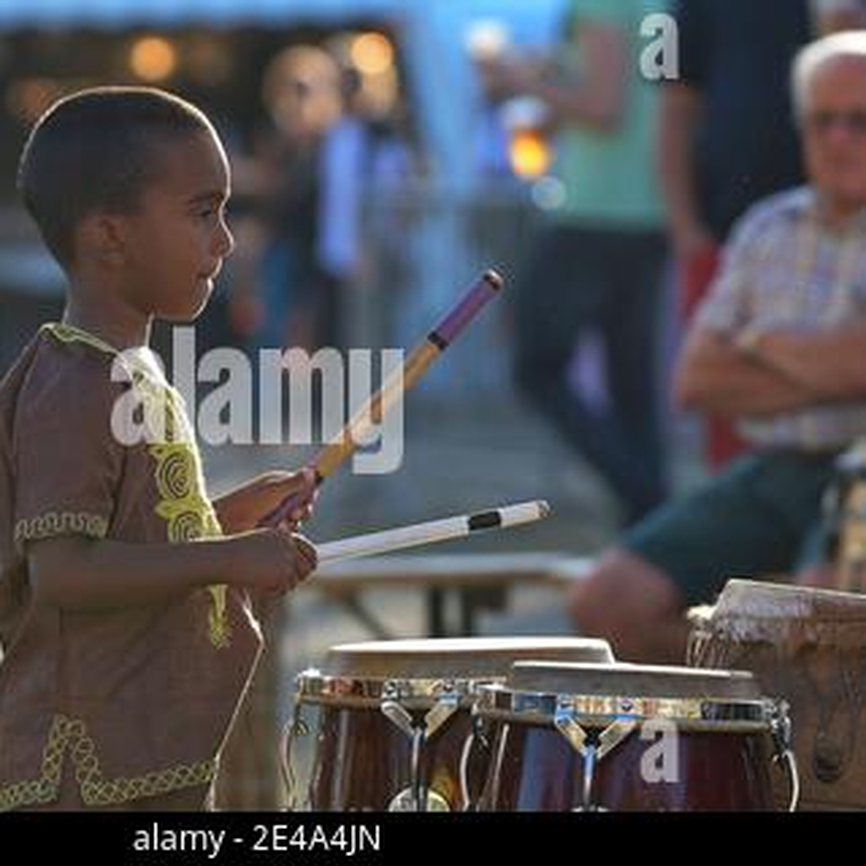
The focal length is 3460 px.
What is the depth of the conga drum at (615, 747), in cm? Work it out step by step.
Edges: (475, 737), (790, 737)
Real size ~ 35.7 cm
Apparent size = 790 - 475 = 315 px
Distance = focal length * real size / apparent size = 3460 * 35.7 / 315 = 392.1 cm
